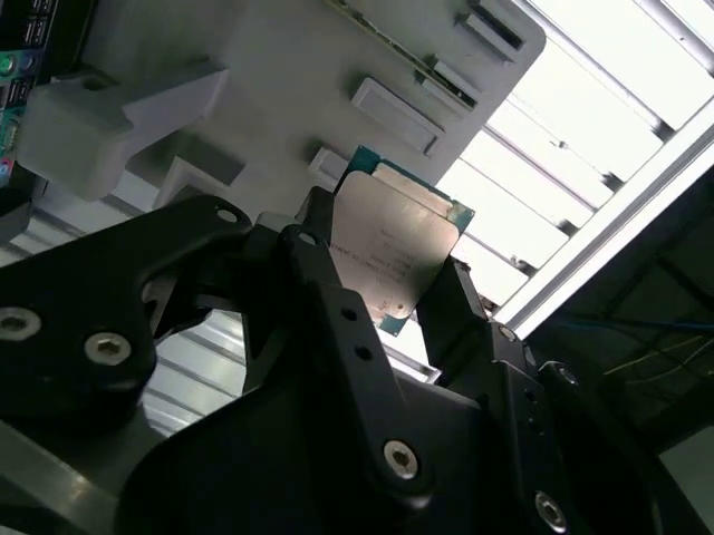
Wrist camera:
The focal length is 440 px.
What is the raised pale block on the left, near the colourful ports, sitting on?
The pale block is on the grey plate.
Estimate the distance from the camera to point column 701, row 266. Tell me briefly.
Depth: 46.1 inches.
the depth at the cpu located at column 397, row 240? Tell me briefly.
Close to 5.6 inches.
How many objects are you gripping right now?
I am gripping one object.
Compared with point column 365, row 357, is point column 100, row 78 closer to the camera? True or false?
False.
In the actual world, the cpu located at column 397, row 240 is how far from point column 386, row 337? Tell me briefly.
Around 8.6 inches.
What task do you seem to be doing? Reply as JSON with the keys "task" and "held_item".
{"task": "handling computer parts", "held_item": "processor chip"}
